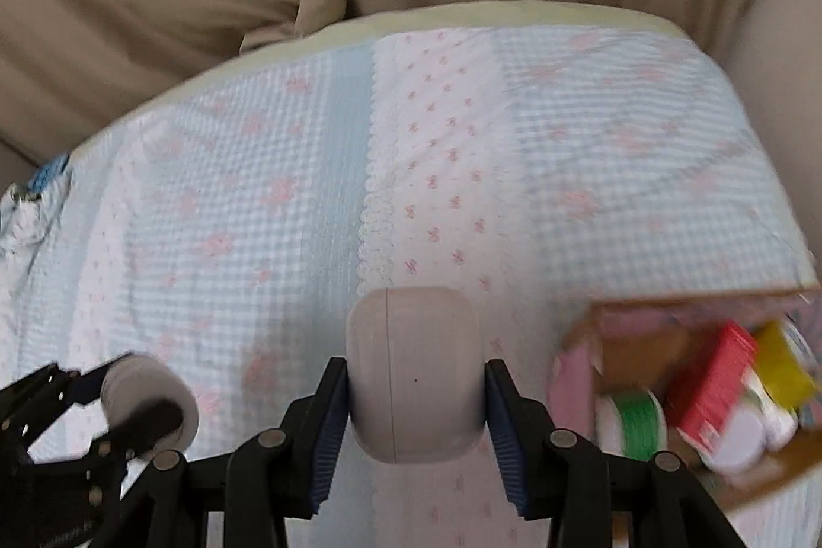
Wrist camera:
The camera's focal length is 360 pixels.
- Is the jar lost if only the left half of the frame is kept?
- no
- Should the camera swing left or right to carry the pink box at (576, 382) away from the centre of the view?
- left
